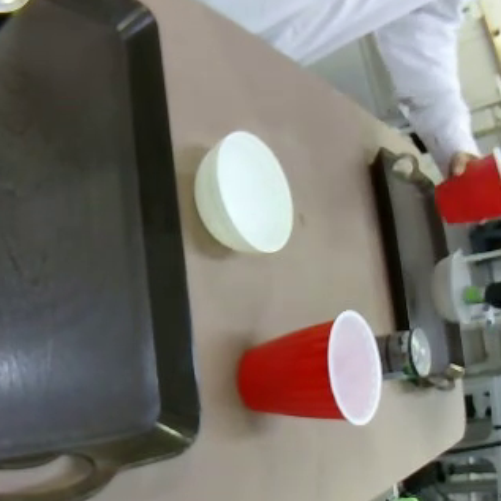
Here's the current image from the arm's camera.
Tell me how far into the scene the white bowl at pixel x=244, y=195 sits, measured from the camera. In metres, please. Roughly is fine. Roughly 0.49 m
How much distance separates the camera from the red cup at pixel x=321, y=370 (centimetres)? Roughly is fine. Roughly 45 cm
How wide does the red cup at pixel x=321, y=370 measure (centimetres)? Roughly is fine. Roughly 8 cm
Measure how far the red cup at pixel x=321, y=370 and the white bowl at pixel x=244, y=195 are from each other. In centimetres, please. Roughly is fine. Roughly 16 cm
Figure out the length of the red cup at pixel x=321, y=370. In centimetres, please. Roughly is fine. Roughly 13 cm
